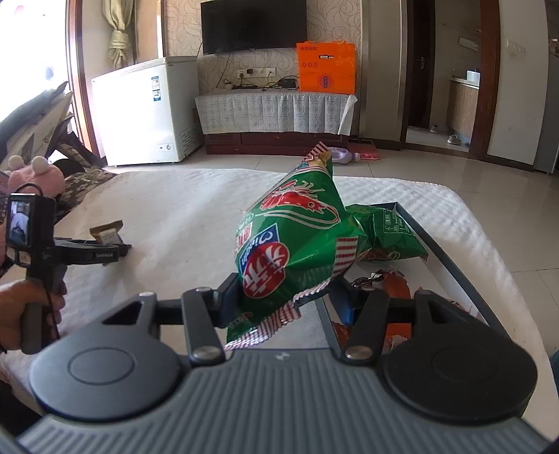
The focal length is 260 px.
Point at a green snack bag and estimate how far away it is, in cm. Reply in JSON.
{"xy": [297, 238], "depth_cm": 11.0}
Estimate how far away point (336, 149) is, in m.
1.84
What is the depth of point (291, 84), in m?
2.00
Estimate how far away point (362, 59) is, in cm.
180.5
